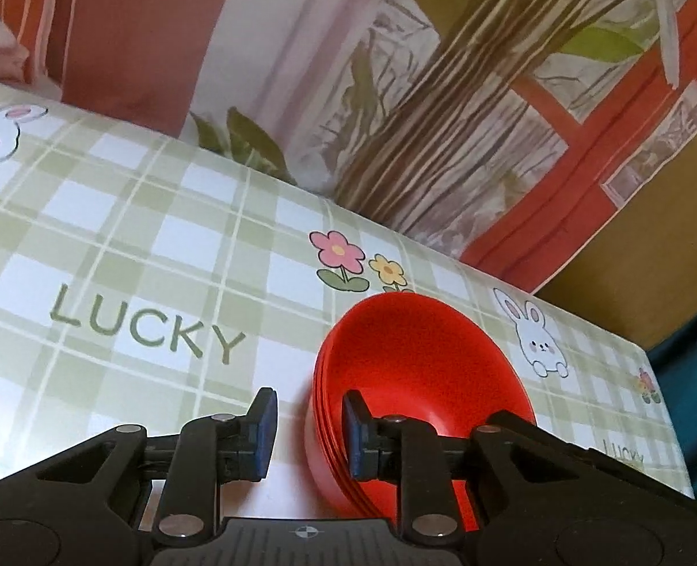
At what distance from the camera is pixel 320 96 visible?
30.3cm

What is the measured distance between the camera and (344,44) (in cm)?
26.7

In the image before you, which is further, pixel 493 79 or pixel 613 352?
pixel 613 352

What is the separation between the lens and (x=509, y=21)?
0.799ft

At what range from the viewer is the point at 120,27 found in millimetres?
239

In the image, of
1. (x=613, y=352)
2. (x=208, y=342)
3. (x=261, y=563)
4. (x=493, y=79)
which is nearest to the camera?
(x=261, y=563)

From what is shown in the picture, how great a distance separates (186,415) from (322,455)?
67 millimetres

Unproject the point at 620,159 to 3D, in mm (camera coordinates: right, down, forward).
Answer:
(254, -114, 328)

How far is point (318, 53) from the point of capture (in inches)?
10.75

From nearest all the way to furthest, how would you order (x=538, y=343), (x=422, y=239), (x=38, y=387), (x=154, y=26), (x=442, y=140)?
(x=38, y=387)
(x=154, y=26)
(x=442, y=140)
(x=538, y=343)
(x=422, y=239)

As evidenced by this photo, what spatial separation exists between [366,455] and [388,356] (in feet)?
0.351

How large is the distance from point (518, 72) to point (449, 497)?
0.306 m

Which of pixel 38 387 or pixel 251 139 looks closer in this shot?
pixel 38 387

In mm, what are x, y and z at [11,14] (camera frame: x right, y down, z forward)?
(-251, -213, 202)

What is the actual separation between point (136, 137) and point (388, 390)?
0.781ft

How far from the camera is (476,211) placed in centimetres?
38.4

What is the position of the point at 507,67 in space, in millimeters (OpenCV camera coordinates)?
(121, -159, 273)

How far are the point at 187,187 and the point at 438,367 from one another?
0.187 metres

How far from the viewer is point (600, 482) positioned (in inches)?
2.55

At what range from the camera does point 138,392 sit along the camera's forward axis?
164 millimetres

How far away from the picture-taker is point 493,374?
0.660 ft

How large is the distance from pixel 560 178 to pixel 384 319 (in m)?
0.256

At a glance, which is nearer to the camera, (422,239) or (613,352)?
(422,239)
